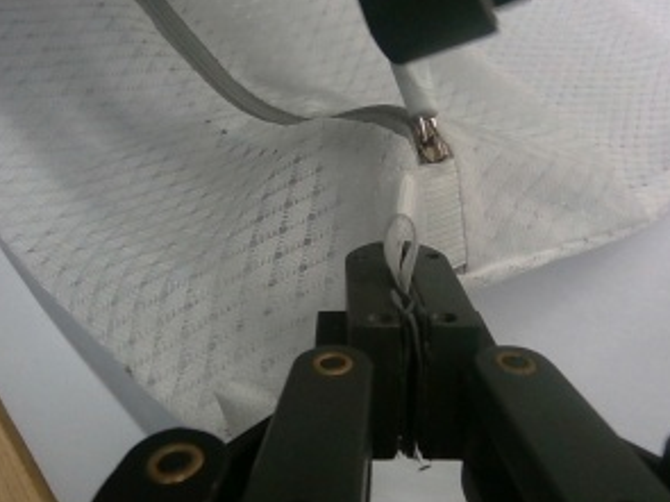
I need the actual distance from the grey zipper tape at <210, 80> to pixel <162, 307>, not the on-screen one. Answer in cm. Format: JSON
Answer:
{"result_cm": 9.2}
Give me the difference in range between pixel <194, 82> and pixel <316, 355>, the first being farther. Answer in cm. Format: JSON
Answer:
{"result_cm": 10.7}
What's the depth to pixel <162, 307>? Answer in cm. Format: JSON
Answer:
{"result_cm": 13.3}
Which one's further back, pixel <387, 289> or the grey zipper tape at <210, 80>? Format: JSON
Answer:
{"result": "grey zipper tape at <210, 80>"}
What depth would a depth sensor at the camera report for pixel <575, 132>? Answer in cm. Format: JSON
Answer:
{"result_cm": 20.8}
